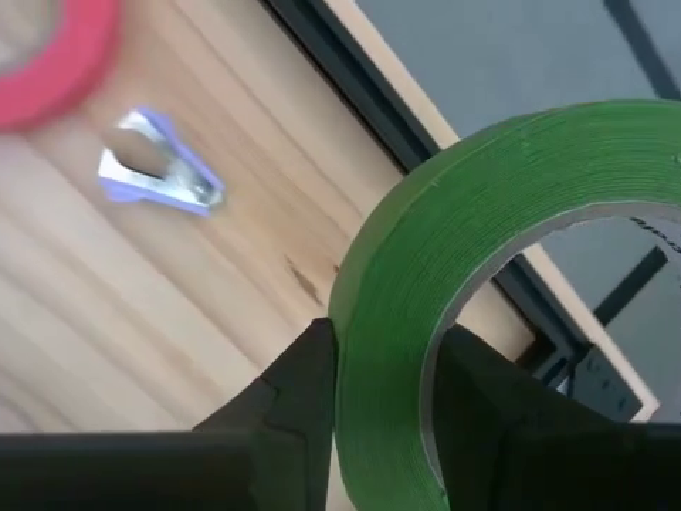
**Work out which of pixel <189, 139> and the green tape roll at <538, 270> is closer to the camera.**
Pixel <189, 139> is the nearer one.

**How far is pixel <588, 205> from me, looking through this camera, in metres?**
The depth is 0.087 m.

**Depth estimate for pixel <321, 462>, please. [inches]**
Somewhere near 2.9 in.

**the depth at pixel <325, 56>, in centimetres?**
Roughly 25.1 cm.

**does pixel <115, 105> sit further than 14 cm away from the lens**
yes

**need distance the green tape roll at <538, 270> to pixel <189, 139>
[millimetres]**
approx 224 mm

